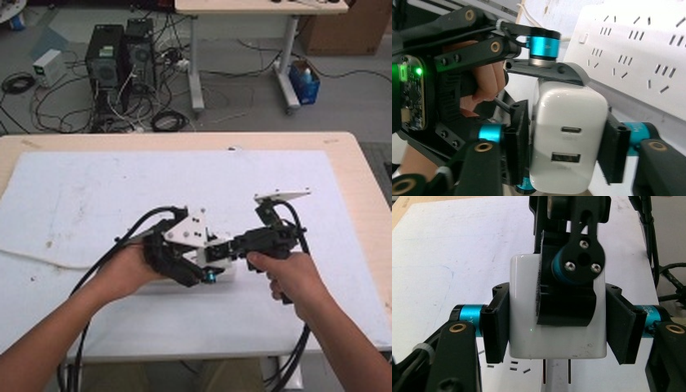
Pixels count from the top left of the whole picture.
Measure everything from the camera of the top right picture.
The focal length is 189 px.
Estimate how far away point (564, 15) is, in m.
0.346
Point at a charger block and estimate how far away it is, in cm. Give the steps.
Pixel: (567, 133)
Opposite edges: (533, 133), (599, 146)
Size in pixels = √((599 - 533)² + (146 - 133)²) = 67 px
Real size ≈ 2.4 cm
Depth = focal length · real size / size in pixels = 189 · 2.4 / 67 = 6.8 cm
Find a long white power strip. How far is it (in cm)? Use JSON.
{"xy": [658, 55], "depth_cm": 16.2}
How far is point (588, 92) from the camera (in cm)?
6.1
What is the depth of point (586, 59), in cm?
23.8
